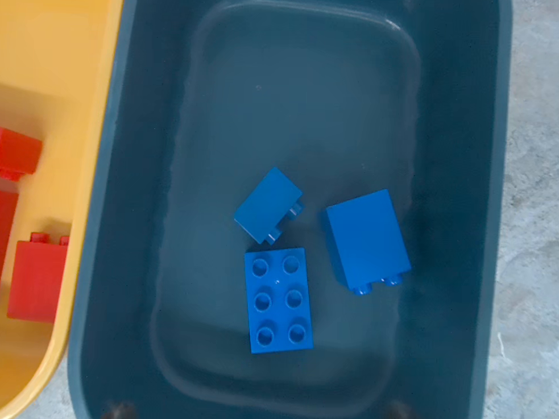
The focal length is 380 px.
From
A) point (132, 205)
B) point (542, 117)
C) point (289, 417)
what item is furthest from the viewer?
point (542, 117)

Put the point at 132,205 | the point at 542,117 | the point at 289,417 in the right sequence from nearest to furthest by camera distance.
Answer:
1. the point at 132,205
2. the point at 289,417
3. the point at 542,117

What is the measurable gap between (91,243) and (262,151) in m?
0.105

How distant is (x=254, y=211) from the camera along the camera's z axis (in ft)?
0.613

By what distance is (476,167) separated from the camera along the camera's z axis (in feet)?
0.552

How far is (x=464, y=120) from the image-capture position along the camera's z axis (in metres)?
0.181

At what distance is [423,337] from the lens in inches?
7.53

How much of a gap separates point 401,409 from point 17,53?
0.857 feet

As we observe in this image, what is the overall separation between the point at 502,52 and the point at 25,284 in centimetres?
24.9

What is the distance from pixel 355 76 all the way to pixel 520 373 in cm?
18.2

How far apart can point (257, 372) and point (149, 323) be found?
0.211 feet

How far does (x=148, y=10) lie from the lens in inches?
6.68

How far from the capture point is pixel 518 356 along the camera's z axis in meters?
0.220

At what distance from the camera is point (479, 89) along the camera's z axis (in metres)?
0.172

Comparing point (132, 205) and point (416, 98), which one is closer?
point (132, 205)

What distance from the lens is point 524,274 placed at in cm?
22.4

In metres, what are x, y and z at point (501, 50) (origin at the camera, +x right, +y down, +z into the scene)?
(0.092, -0.062, 0.163)

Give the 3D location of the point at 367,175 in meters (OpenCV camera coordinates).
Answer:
(0.049, -0.018, 0.220)

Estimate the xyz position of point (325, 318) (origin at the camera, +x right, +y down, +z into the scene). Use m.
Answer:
(0.024, 0.057, 0.214)

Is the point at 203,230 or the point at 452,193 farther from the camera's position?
the point at 203,230

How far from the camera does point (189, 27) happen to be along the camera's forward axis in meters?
0.214

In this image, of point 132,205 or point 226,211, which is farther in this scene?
point 226,211

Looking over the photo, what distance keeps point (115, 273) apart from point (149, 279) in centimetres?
3.8
